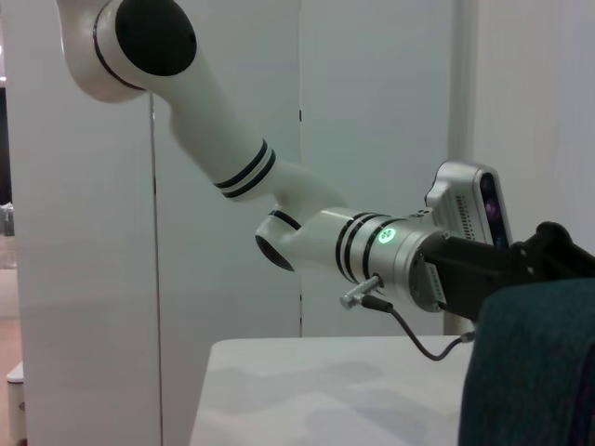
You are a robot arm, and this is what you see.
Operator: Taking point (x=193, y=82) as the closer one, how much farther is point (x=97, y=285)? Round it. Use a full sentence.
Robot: The additional distance from the camera to point (x=97, y=285), beyond point (x=193, y=82), is 44 inches.
